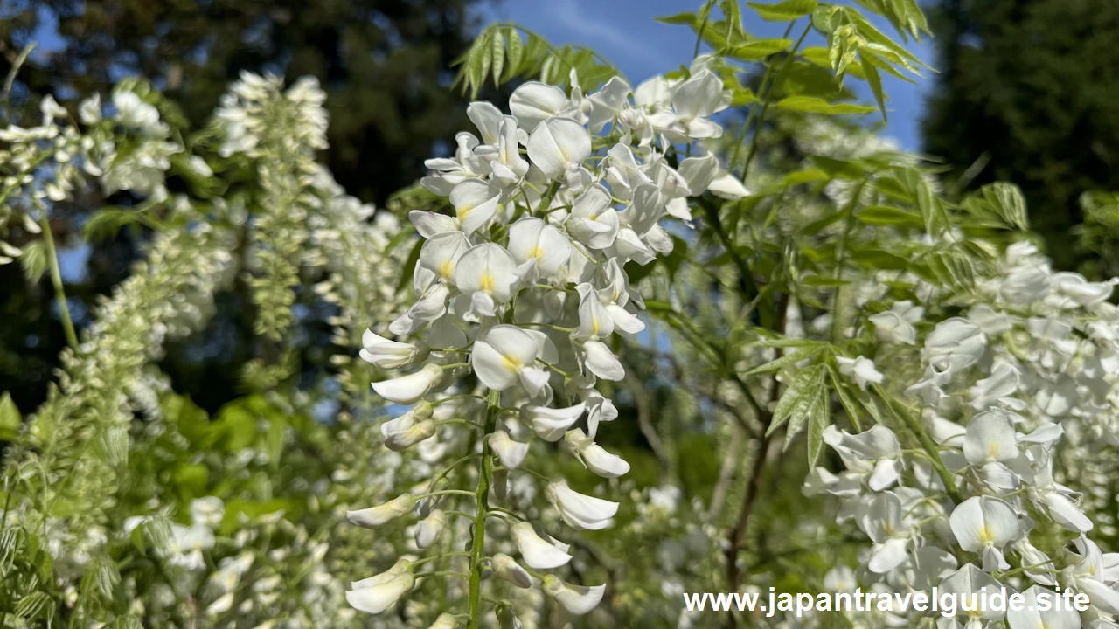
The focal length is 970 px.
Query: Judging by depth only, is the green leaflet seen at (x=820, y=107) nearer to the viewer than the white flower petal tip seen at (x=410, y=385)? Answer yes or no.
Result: No
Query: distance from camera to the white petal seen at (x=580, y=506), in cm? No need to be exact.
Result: 30
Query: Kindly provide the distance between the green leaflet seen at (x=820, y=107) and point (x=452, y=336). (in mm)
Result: 204
